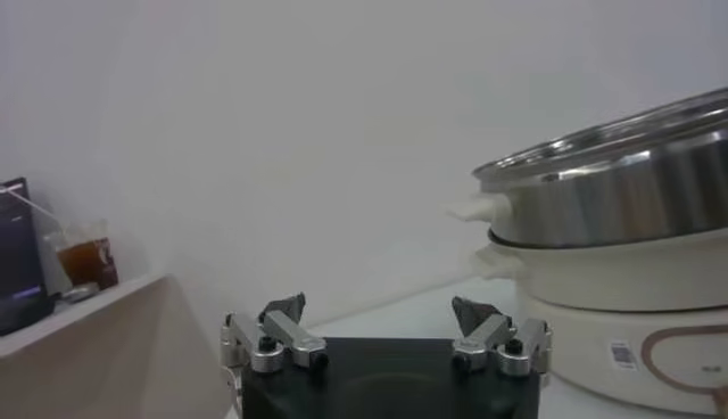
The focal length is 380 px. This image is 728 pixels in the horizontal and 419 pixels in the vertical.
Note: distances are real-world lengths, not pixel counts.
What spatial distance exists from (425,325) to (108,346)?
2.162 feet

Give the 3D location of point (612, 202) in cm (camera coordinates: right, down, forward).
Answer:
(18.3, -1.0, 27.4)

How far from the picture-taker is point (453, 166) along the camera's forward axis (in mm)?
708

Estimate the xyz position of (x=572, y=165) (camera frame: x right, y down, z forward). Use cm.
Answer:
(15.9, -3.8, 28.4)

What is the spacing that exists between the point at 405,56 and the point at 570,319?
1.728 ft

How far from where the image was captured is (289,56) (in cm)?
68.0

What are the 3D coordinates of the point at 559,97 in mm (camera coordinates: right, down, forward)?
(361, -219, 691)

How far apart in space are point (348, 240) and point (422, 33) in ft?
1.32

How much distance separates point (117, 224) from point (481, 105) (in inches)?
29.22

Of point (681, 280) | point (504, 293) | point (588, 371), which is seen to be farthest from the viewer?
point (504, 293)

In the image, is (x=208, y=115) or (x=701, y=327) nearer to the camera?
(x=701, y=327)

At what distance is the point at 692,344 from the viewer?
0.27 meters

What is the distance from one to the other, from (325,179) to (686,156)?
0.55m

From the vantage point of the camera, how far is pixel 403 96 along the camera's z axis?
689mm

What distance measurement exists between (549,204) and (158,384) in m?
0.83

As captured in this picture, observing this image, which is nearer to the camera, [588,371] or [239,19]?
[588,371]

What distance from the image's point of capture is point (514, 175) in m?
0.33

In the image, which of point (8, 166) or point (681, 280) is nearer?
point (681, 280)

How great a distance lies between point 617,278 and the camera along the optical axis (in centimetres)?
29.0

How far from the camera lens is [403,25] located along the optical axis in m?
0.67

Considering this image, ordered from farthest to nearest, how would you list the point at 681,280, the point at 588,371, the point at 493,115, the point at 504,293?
the point at 493,115 → the point at 504,293 → the point at 588,371 → the point at 681,280

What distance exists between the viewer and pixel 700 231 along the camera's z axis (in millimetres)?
253

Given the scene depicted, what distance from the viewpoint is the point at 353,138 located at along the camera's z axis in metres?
0.70
